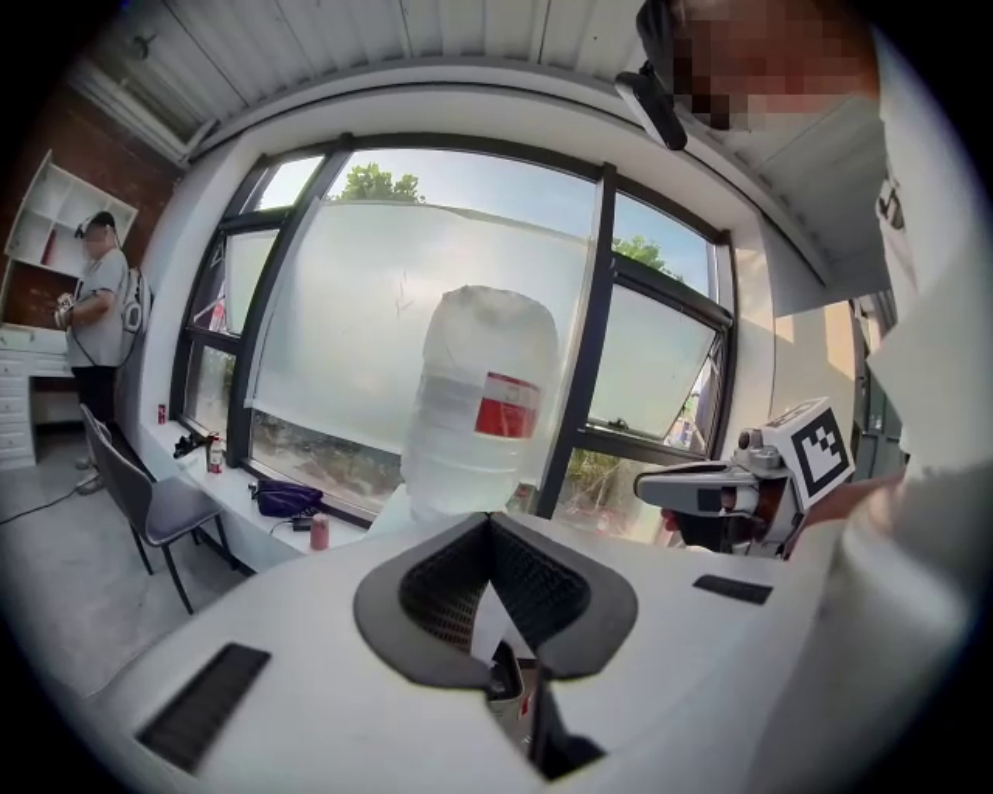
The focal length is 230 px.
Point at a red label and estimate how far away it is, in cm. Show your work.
Location: (508, 410)
Opposite edges: (502, 436), (516, 379)
Apparent size = √((516 − 502)² + (436 − 379)²) = 59 px
True size ≈ 9.9 cm
Depth = focal length × true size ÷ apparent size = 230 × 9.9 ÷ 59 = 38.6 cm
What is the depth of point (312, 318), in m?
0.99
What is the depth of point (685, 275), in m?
1.11
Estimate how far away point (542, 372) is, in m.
0.42
